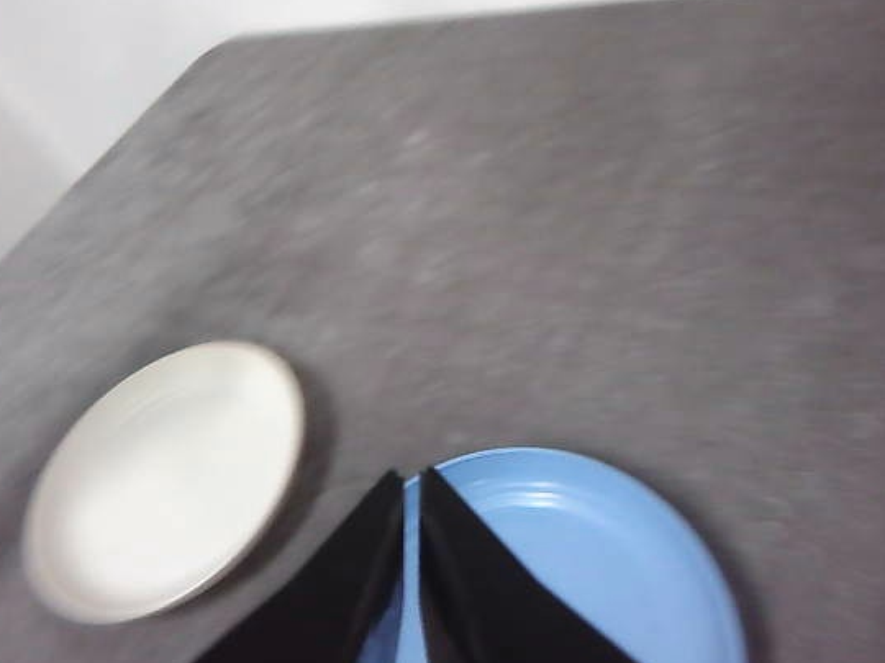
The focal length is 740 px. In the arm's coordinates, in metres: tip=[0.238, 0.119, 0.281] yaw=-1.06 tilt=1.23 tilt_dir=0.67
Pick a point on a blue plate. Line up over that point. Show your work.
Blue plate: at (589, 531)
Going straight down, the gripper lands: below the picture
Gap right in the picture ≈ -0.005 m
Gap up in the picture ≈ 0.129 m
Picture right, in the arm's axes = (cos(yaw), sin(yaw)) = (cos(-1.06), sin(-1.06)) = (0.489, -0.872)
Picture up, in the arm's axes = (-sin(yaw), cos(yaw)) = (0.872, 0.489)
Move = gap right · picture right + gap up · picture up = -0.005 · (0.489, -0.872) + 0.129 · (0.872, 0.489) = (0.110, 0.067) m
Target = tip + move = (0.238, 0.119) + (0.110, 0.067) = (0.348, 0.186) m
Distance to move = √(0.110² + 0.067²) = 0.129 m
Lined up before the move (within 0.02 m)? 0.129 ≥ 0.02, so no
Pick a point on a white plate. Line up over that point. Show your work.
White plate: at (167, 482)
Going straight down, the gripper lands: below the picture
Gap right in the picture ≈ -0.269 m
Gap up in the picture ≈ 0.215 m
Picture right, in the arm's axes = (cos(yaw), sin(yaw)) = (cos(-1.06), sin(-1.06)) = (0.489, -0.872)
Picture up, in the arm's axes = (-sin(yaw), cos(yaw)) = (0.872, 0.489)
Move = gap right · picture right + gap up · picture up = -0.269 · (0.489, -0.872) + 0.215 · (0.872, 0.489) = (0.056, 0.340) m
Target = tip + move = (0.238, 0.119) + (0.056, 0.340) = (0.294, 0.459) m
Distance to move = √(0.056² + 0.340²) = 0.345 m
Lined up before the move (within 0.02 m)? 0.345 ≥ 0.02, so no
